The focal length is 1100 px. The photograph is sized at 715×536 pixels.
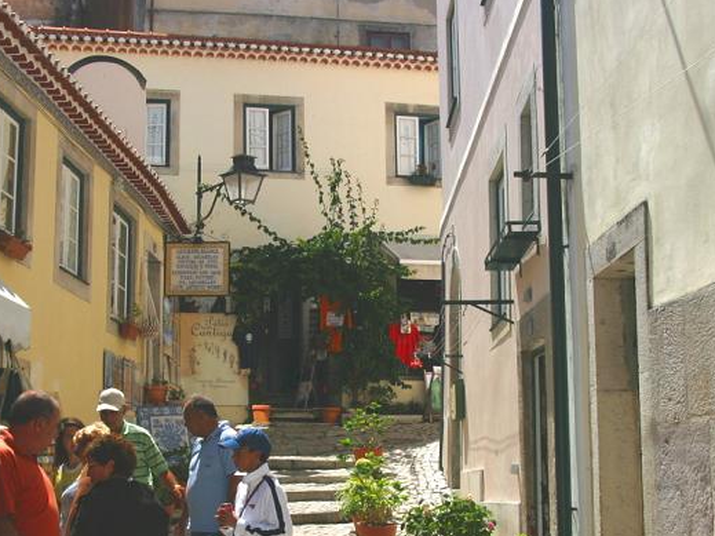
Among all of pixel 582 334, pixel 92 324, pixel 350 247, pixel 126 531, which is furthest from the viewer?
pixel 350 247

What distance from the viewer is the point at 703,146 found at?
4.79 meters

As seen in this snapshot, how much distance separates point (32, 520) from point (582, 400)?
3.33 m

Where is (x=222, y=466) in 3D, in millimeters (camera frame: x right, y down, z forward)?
(-917, 1347, 7350)

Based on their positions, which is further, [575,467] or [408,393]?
[408,393]

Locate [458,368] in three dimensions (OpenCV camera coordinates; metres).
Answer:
(1.26, 1.27, 13.78)

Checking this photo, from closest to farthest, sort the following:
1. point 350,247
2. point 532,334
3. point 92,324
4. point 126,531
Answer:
point 126,531 → point 532,334 → point 92,324 → point 350,247

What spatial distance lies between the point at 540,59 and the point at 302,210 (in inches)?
593

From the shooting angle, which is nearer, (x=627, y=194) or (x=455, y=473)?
(x=627, y=194)

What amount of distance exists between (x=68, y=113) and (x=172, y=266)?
5256 millimetres

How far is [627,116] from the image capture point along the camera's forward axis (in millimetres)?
5873

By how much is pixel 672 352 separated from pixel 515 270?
13.7 ft

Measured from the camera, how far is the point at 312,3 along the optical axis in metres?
26.9

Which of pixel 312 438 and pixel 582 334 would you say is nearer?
pixel 582 334

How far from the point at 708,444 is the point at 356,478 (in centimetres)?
800

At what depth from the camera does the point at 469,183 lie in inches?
499

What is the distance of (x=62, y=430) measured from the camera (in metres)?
8.05

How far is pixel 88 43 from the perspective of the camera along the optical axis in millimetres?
21870

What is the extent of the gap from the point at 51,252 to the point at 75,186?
1344 mm

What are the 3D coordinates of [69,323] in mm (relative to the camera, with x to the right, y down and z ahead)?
(-3310, 635, 12517)

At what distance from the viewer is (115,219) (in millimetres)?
14761

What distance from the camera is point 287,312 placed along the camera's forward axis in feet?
75.9

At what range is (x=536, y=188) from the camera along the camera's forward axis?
8088mm
